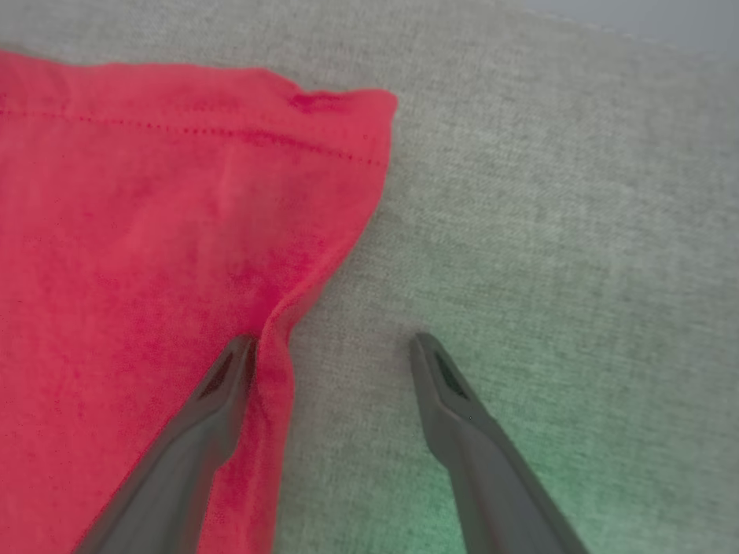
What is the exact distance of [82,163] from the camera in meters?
0.106

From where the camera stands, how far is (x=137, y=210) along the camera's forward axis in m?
0.106

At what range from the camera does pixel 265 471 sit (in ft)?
0.326

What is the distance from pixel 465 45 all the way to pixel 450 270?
0.071 meters

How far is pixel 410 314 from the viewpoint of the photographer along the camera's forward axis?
0.113 metres

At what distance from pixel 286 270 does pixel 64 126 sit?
0.269ft

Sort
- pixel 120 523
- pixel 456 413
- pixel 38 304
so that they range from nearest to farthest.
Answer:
pixel 120 523
pixel 456 413
pixel 38 304

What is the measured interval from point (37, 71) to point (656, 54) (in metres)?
0.192

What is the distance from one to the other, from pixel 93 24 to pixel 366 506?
6.88 inches

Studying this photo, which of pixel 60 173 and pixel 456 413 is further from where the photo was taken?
pixel 60 173

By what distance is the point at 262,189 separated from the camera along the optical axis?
107 millimetres

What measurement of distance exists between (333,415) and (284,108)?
88 mm

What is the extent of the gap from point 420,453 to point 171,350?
74 millimetres

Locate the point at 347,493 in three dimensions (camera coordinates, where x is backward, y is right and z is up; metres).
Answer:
(-0.107, -0.006, -0.060)

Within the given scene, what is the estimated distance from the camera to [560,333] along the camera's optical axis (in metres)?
0.115

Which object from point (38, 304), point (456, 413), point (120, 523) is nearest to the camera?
point (120, 523)

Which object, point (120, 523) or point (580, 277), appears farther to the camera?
point (580, 277)

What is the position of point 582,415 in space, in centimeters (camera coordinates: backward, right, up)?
(-11.2, 5.8, -3.8)

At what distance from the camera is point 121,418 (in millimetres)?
99

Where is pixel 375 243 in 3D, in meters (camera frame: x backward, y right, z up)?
(-0.114, 0.002, 0.009)

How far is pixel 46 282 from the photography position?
10.1cm

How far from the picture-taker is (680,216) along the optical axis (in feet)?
0.393

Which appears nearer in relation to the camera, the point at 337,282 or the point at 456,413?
the point at 456,413
